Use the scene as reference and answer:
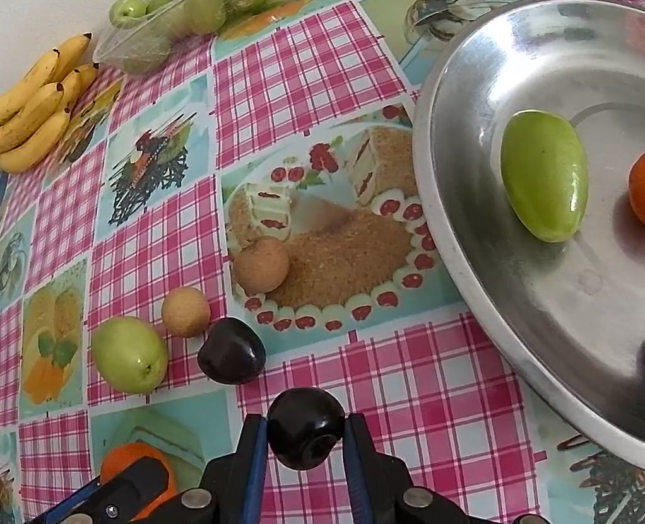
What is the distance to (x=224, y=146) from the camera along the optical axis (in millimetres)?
238

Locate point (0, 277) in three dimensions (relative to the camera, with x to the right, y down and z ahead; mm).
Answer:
(-380, 0, 344)

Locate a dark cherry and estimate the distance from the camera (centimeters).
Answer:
(306, 437), 10.7 centimeters

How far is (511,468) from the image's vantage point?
11.5 centimetres

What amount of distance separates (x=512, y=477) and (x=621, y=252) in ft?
0.34

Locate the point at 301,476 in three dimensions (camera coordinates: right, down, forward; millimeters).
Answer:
(-8, 89, 144)

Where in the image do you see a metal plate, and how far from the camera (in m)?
(459, 196), 0.142 m

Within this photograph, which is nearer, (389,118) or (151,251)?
(389,118)

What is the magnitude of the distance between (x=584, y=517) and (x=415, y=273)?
0.12 m

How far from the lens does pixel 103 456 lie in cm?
18.8

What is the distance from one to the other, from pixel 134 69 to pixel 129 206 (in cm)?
17.0

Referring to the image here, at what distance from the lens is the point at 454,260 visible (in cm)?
12.2

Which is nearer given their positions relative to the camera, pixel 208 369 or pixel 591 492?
pixel 591 492

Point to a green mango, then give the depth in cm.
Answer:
(544,185), 12.2 cm

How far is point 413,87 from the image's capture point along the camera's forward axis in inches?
7.79

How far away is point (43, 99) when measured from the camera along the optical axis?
1.115 feet

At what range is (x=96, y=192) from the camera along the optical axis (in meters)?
0.29

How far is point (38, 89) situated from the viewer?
349mm

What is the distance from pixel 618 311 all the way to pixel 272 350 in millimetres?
153
